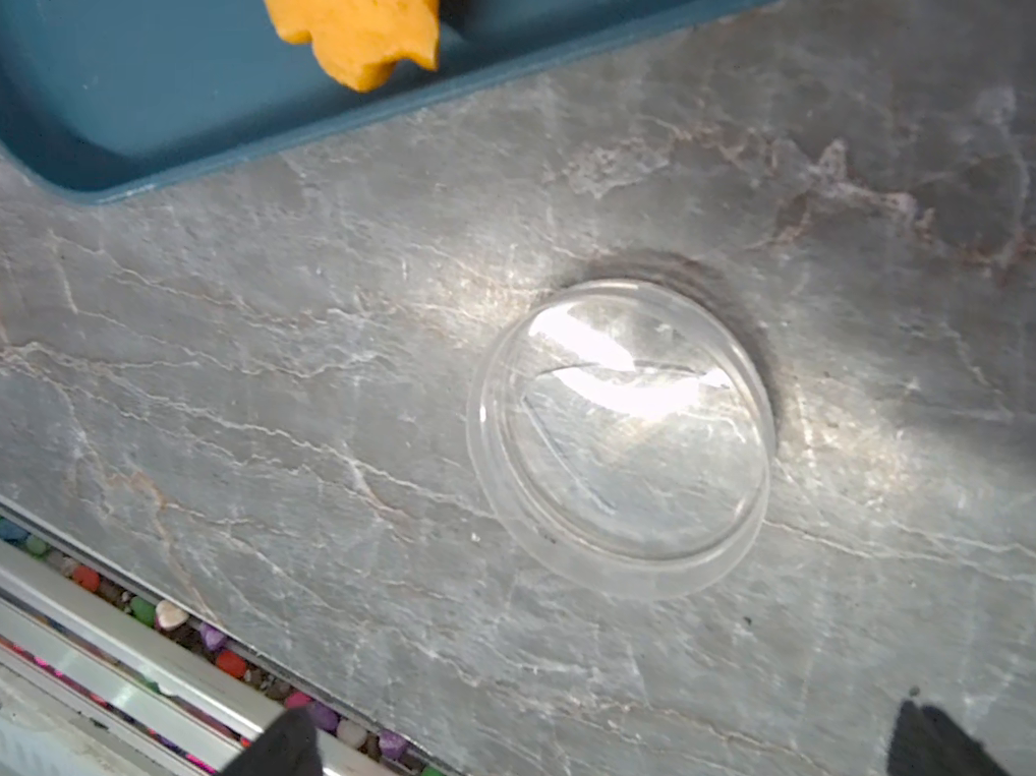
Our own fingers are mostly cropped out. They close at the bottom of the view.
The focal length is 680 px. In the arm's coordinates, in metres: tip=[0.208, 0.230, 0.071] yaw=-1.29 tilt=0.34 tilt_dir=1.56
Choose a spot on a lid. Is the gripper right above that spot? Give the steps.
Lid: at (623, 424)
Going straight down, the gripper lands at: (699, 507)
Error right in the image ≈ -0.017 m
Error up in the image ≈ 0.016 m
Image right, in the arm's axes = (cos(yaw), sin(yaw)) = (cos(-1.29), sin(-1.29)) = (0.277, -0.961)
Image up, in the arm's axes = (-sin(yaw), cos(yaw)) = (0.961, 0.277)
Move = error right * image right + error up * image up = -0.017 * (0.277, -0.961) + 0.016 * (0.961, 0.277) = (0.011, 0.021) m
Target = tip + move = (0.208, 0.230) + (0.011, 0.021) = (0.219, 0.251) m
Length of the move = sqrt(0.011^2 + 0.021^2) = 0.024 m
Lined up (within 0.02 m)? 0.024 >= 0.02, so no
